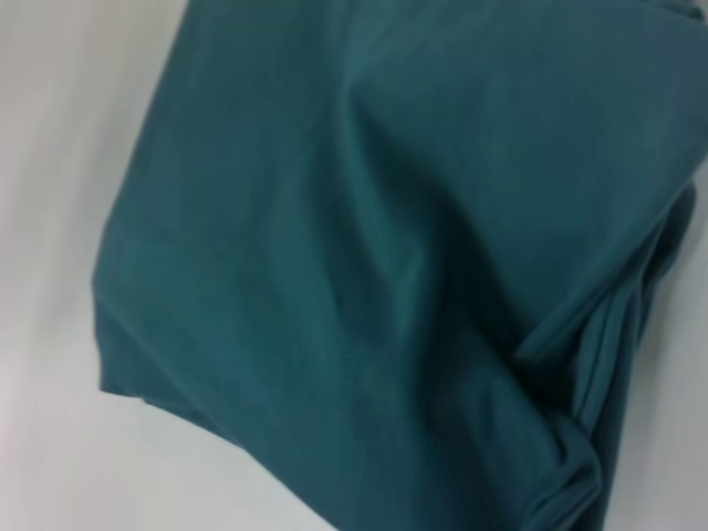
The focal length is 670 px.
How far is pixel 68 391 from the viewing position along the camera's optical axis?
402 mm

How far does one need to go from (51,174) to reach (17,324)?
10.2 cm

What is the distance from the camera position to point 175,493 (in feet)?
1.11

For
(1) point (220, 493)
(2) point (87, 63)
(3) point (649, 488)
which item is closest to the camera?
(3) point (649, 488)

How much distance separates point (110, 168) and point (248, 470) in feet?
0.68

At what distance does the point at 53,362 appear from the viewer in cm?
41.5

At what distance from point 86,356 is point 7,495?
110 mm

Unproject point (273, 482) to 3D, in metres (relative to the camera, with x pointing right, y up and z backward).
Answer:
(-0.039, -0.098, -0.306)

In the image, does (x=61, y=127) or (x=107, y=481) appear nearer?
(x=107, y=481)

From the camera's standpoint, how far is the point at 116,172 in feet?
1.34

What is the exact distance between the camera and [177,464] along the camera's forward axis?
0.34 meters

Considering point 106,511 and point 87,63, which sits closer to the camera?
point 106,511

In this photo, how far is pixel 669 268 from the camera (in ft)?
0.73

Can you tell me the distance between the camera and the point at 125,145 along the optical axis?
405mm

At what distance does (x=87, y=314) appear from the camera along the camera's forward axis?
0.40 meters

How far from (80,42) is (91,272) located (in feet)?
0.53

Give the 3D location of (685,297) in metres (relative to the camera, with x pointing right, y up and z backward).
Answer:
(0.106, -0.010, -0.220)

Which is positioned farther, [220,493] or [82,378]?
[82,378]

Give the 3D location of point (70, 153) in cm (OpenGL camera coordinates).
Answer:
(-18.9, 7.5, -44.0)

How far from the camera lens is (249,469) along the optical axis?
31.6 centimetres

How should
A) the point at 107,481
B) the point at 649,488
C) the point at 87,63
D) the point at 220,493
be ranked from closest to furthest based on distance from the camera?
the point at 649,488 → the point at 220,493 → the point at 107,481 → the point at 87,63

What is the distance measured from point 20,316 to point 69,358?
64 mm

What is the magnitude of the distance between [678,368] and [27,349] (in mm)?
382
